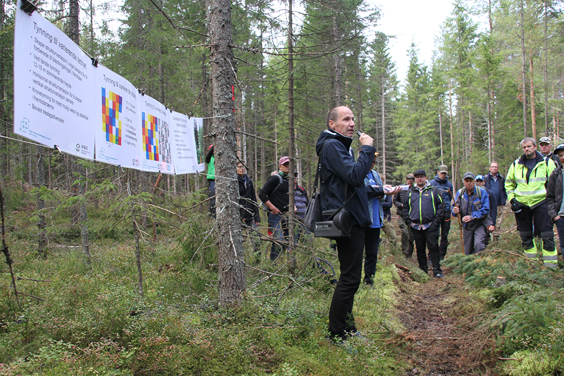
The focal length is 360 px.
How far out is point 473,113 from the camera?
36.2 m

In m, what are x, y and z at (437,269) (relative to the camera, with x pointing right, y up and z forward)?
(3.62, -1.90, 8.37)

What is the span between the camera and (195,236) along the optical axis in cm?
509

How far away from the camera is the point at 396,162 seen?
46281 mm

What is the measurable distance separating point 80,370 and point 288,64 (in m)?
5.78

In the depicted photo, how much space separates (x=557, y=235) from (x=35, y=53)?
378 inches

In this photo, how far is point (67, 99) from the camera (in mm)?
2953

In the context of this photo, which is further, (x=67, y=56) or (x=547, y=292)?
(x=547, y=292)

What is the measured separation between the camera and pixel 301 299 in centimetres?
458

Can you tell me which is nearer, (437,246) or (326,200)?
(326,200)

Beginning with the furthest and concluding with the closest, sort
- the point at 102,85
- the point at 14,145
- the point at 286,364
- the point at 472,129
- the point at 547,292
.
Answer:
the point at 472,129, the point at 14,145, the point at 547,292, the point at 102,85, the point at 286,364

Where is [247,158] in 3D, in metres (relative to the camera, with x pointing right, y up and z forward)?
(-2.48, 2.10, 25.91)

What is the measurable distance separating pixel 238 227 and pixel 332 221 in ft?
4.26

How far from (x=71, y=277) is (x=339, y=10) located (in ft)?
22.2

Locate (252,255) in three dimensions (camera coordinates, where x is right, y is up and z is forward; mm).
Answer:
(-449, -1032, 5480)

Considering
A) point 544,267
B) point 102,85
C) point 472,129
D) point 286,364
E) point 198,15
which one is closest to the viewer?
point 286,364

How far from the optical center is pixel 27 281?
4.71m

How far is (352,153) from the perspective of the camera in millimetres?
4012

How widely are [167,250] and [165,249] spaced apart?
4 centimetres

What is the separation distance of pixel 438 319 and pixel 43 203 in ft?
33.6

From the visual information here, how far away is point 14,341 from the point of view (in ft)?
10.4

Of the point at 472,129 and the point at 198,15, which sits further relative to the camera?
the point at 472,129

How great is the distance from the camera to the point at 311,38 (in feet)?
29.3
